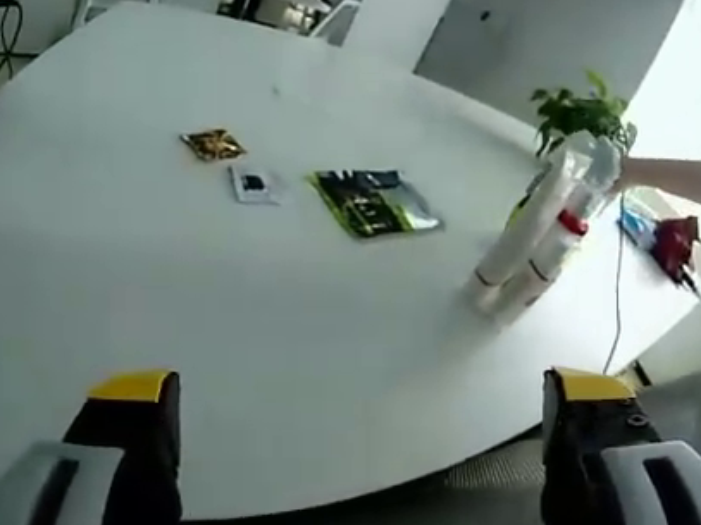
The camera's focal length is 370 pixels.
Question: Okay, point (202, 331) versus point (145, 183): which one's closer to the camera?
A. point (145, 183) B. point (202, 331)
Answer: B

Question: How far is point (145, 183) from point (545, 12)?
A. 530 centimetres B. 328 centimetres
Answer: B

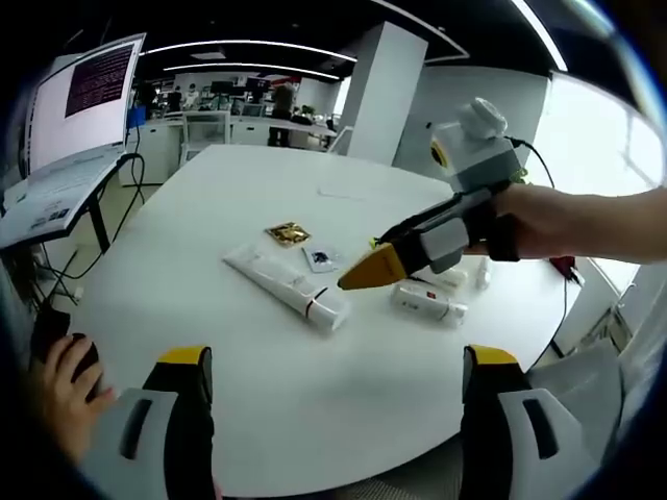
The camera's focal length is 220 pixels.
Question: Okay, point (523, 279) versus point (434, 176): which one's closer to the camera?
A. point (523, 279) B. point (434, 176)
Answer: A

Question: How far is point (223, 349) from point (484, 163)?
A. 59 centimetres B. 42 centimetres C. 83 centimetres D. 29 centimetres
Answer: D

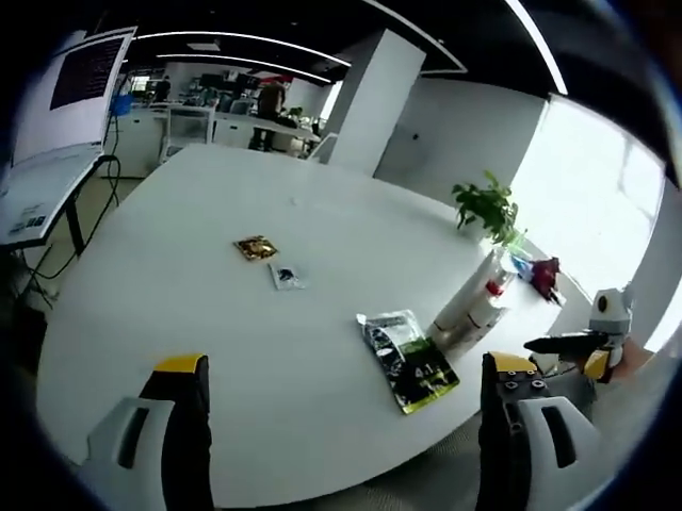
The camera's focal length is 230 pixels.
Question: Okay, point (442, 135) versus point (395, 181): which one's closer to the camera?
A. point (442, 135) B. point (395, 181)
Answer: A

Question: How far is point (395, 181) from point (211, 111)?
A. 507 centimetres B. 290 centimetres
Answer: B

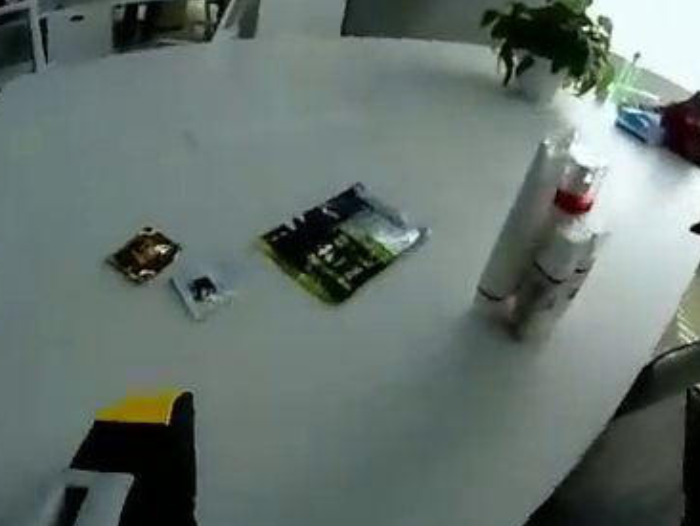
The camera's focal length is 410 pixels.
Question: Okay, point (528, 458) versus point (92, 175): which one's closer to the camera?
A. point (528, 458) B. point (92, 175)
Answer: A

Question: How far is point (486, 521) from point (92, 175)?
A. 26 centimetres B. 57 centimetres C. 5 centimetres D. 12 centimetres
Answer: B

